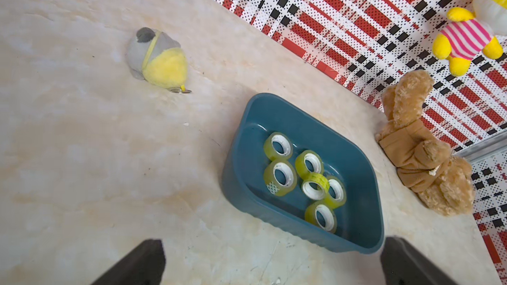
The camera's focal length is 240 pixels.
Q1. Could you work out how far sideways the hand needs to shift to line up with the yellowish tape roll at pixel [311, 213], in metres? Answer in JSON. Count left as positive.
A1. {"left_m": -0.059}

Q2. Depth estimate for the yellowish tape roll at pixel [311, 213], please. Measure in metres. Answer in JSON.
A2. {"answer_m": 0.351}

